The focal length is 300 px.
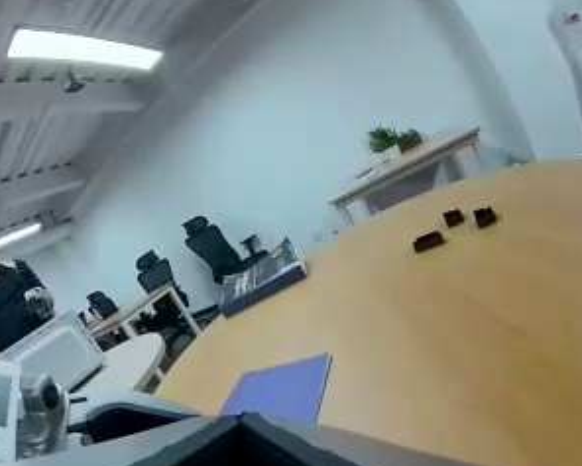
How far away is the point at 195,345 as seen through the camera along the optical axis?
688 mm

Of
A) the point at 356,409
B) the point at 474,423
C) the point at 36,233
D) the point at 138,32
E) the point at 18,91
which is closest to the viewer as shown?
the point at 474,423

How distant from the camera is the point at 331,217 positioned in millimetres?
3049

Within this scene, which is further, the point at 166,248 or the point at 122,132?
the point at 166,248

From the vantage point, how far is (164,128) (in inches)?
127.37

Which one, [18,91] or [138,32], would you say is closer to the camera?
[18,91]

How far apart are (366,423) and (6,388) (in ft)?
0.943

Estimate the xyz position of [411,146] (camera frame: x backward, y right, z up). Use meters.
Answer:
(-2.446, 1.010, 0.723)

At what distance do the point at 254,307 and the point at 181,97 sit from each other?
3066 millimetres

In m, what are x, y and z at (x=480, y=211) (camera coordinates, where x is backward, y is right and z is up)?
(-0.517, 0.347, 0.045)

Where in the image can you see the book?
[280,384]

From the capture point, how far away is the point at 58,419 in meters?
0.137

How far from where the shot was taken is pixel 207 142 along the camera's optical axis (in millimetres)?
3150

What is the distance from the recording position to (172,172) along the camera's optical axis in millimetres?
3402

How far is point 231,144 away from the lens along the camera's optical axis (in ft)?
10.135

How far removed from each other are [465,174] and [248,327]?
2584 millimetres

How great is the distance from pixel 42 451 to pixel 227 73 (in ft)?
10.739

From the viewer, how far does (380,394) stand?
271 mm
